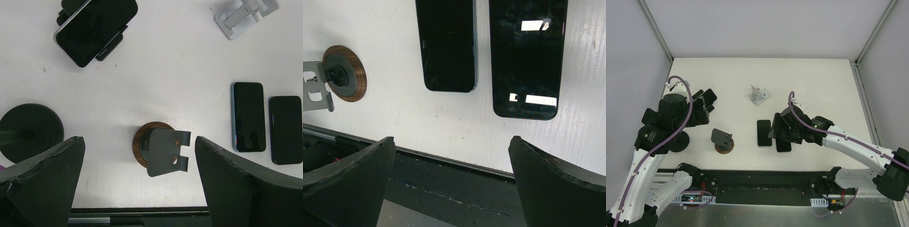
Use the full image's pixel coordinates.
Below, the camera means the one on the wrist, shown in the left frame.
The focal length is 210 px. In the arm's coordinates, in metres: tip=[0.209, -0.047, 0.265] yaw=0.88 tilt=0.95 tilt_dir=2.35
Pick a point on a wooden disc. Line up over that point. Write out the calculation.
Wooden disc: pixel (140, 146)
Going straight down, the gripper lands at: (121, 133)
Offset right in the picture ≈ 0.035 m
Offset up in the picture ≈ -0.024 m
Picture right, in the arm's axes = (cos(yaw), sin(yaw)) = (cos(0.88), sin(0.88)) = (0.637, 0.771)
Picture up, in the arm's axes = (-sin(yaw), cos(yaw)) = (-0.771, 0.637)
Move = offset right × picture right + offset up × picture up = 0.035 × (0.637, 0.771) + (-0.024) × (-0.771, 0.637) = (0.041, 0.012) m
Goal = tip + move = (0.209, -0.047) + (0.041, 0.012) = (0.250, -0.035) m
Distance to move = √(0.041² + 0.012²) = 0.043 m
Lined up already (within 0.02 m)? 0.043 ≥ 0.02, so no
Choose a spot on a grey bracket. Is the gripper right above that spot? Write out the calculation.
Grey bracket: pixel (167, 152)
Going straight down, the gripper lands at: (121, 133)
Offset right in the picture ≈ 0.066 m
Offset up in the picture ≈ -0.028 m
Picture right, in the arm's axes = (cos(yaw), sin(yaw)) = (cos(0.88), sin(0.88)) = (0.637, 0.771)
Picture up, in the arm's axes = (-sin(yaw), cos(yaw)) = (-0.771, 0.637)
Move = offset right × picture right + offset up × picture up = 0.066 × (0.637, 0.771) + (-0.028) × (-0.771, 0.637) = (0.064, 0.033) m
Goal = tip + move = (0.209, -0.047) + (0.064, 0.033) = (0.273, -0.014) m
Distance to move = √(0.064² + 0.033²) = 0.072 m
Lined up (within 0.02 m)? 0.072 ≥ 0.02, so no
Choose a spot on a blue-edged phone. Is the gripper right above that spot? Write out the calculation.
Blue-edged phone: pixel (248, 116)
Going straight down, the gripper lands at: (121, 133)
Offset right in the picture ≈ 0.260 m
Offset up in the picture ≈ 0.036 m
Picture right, in the arm's axes = (cos(yaw), sin(yaw)) = (cos(0.88), sin(0.88)) = (0.637, 0.771)
Picture up, in the arm's axes = (-sin(yaw), cos(yaw)) = (-0.771, 0.637)
Move = offset right × picture right + offset up × picture up = 0.260 × (0.637, 0.771) + 0.036 × (-0.771, 0.637) = (0.138, 0.223) m
Goal = tip + move = (0.209, -0.047) + (0.138, 0.223) = (0.347, 0.176) m
Distance to move = √(0.138² + 0.223²) = 0.262 m
Lined up (within 0.02 m)? 0.262 ≥ 0.02, so no
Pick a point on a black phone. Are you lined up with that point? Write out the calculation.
Black phone: pixel (285, 129)
Going straight down, the gripper lands at: (121, 133)
Offset right in the picture ≈ 0.348 m
Offset up in the picture ≈ 0.009 m
Picture right, in the arm's axes = (cos(yaw), sin(yaw)) = (cos(0.88), sin(0.88)) = (0.637, 0.771)
Picture up, in the arm's axes = (-sin(yaw), cos(yaw)) = (-0.771, 0.637)
Move = offset right × picture right + offset up × picture up = 0.348 × (0.637, 0.771) + 0.009 × (-0.771, 0.637) = (0.215, 0.274) m
Goal = tip + move = (0.209, -0.047) + (0.215, 0.274) = (0.424, 0.227) m
Distance to move = √(0.215² + 0.274²) = 0.348 m
Lined up (within 0.02 m)? 0.348 ≥ 0.02, so no
